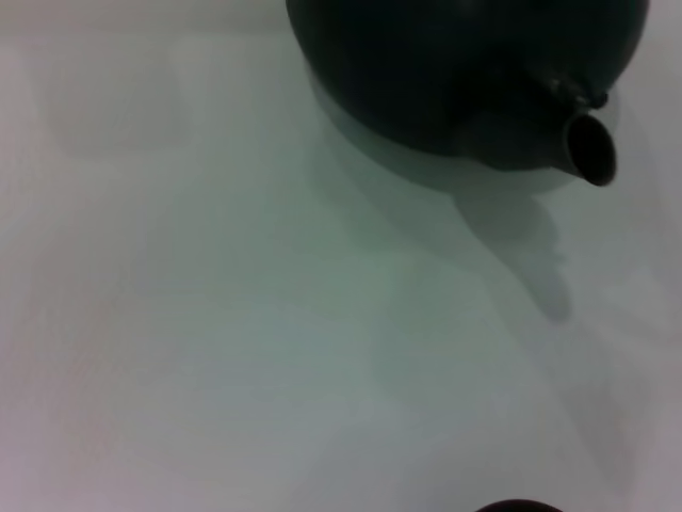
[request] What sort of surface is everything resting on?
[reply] A plain, pale whitish surface
[request] I need to know which of the spout at (588, 149) and the spot at pixel (407, 163) is farther from the camera.
[reply] The spot at pixel (407, 163).
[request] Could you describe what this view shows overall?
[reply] A dark, rounded vessel with a short spout, like a teapot, is partly visible at the top and casts soft shadows on a pale surface. The curved dark edge of another object just peeks in at the bottom. The rest of the view is mostly empty.
[request] Give the depth of the spot at pixel (118, 113) relative to the camera.
[reply] 0.252 m.
[request] What's the as-the-crow-flies distance from the spot at pixel (275, 91) to the spout at (588, 149)?
[reply] 0.138 m.
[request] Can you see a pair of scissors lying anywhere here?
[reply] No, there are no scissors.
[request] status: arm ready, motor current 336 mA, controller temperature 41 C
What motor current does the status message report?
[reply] 336 mA
